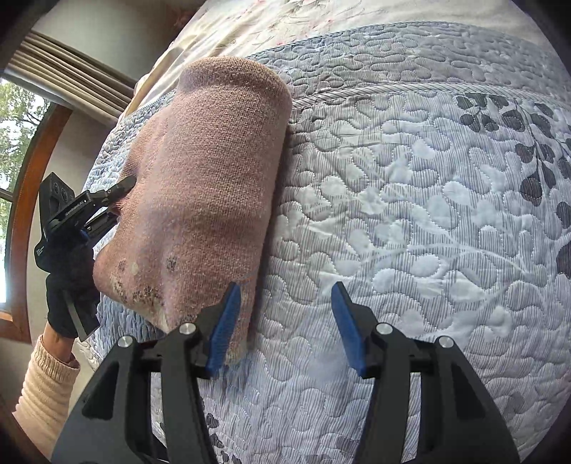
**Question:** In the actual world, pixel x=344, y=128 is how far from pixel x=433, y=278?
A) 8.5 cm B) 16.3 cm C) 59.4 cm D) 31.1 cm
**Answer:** B)

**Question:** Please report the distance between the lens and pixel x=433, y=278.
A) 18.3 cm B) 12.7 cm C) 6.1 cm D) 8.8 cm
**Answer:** B)

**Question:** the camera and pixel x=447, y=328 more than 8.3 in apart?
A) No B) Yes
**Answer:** A)

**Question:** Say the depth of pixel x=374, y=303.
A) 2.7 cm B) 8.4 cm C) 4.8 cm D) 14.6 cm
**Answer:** D)

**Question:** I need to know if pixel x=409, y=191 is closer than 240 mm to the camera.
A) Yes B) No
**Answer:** A)

